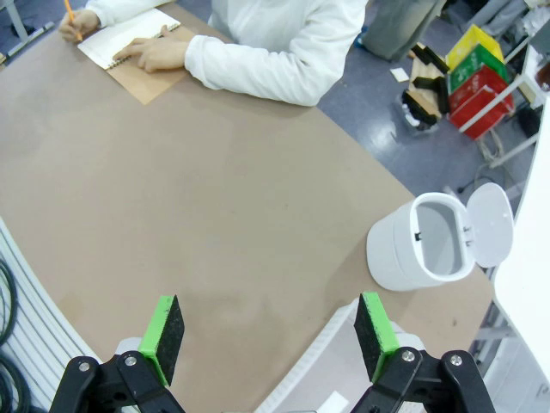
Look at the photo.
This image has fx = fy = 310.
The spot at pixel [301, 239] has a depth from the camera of 50.9 centimetres.
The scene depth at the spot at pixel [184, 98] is 54.7 centimetres.
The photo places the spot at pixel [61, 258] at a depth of 41.8 centimetres.
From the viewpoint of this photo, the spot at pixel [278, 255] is 49.3 centimetres away.
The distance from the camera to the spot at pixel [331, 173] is 55.8 centimetres.
